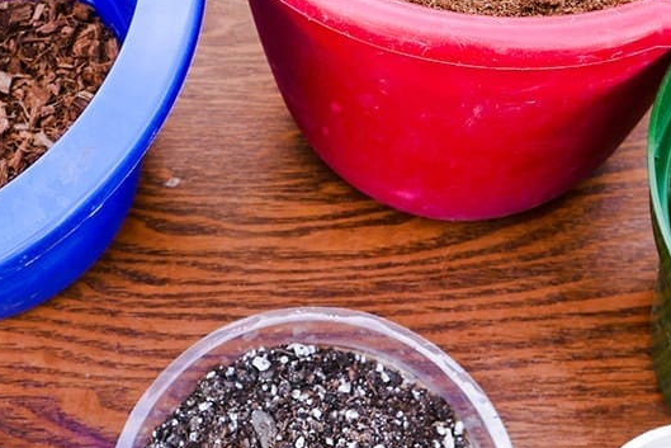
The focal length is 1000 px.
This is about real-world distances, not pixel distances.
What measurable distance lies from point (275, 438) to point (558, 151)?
266 mm

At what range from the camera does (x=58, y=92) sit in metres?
0.77

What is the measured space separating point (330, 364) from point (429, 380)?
0.07m

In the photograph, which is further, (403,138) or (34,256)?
(403,138)

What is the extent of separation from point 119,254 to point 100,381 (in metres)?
0.10

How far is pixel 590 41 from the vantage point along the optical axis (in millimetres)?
538

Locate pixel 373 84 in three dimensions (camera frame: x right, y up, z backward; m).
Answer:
(0.02, 0.09, -0.61)

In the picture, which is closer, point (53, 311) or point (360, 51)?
point (360, 51)

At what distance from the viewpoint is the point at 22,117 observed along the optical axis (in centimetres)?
77

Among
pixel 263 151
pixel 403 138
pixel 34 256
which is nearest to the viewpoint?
pixel 34 256

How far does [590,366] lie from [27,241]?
41cm

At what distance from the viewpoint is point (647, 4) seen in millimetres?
550

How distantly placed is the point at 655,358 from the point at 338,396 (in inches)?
8.8

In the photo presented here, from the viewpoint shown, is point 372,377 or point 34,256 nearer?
point 34,256

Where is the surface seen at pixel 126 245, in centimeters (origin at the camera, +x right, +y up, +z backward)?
(-16, -2, -76)

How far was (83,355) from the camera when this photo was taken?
0.72m

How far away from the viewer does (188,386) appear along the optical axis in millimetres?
674

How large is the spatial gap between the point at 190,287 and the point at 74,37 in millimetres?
228

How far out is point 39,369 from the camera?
2.34 feet

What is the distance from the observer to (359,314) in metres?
0.68

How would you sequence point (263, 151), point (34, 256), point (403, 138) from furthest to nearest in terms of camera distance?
point (263, 151) > point (403, 138) > point (34, 256)

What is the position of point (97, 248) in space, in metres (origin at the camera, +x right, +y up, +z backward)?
(-0.17, -0.02, -0.72)

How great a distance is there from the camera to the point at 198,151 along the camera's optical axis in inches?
31.5
